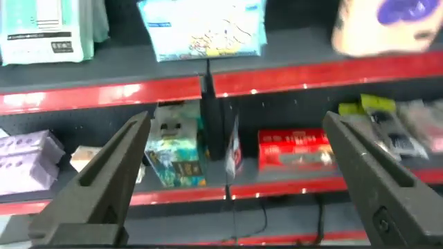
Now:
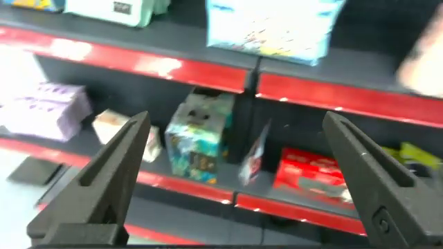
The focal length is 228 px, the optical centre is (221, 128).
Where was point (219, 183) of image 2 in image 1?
[210, 182]
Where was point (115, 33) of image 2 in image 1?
[63, 73]
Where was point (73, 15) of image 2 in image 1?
[13, 65]
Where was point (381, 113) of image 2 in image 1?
[326, 81]
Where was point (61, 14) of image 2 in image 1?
[1, 67]
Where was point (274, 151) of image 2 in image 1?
[250, 138]
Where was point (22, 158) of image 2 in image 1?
[6, 220]
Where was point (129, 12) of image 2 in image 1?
[70, 49]
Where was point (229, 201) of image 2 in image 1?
[225, 196]
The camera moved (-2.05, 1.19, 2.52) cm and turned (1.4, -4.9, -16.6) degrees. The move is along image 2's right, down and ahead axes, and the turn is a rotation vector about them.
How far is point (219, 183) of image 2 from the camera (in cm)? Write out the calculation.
Same point in image 1: (210, 182)
Lens distortion: small
Corrected for the turn = (210, 182) rotated by (-1.4, 4.9, 16.6) degrees = (213, 185)
Parallax in x = 213 − 219 = -6 px, too small to triangulate
Estimated depth ≈ 67.8 cm
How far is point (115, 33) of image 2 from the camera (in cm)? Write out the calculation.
Same point in image 1: (63, 73)
Lens distortion: small
Corrected for the turn = (63, 73) rotated by (-1.4, 4.9, 16.6) degrees = (111, 44)
Parallax in y = 44 − 33 = 11 px
Pixels from centre = 44 − 128 = -84 px
Depth = (focal length × move down − pixels from centre × move ahead) ÷ parallax = (228 × 1.19 − (-84) × 2.52) ÷ 11 = (271.32 − (-211.68)) ÷ 11 = 483 ÷ 11 = 43.9 cm
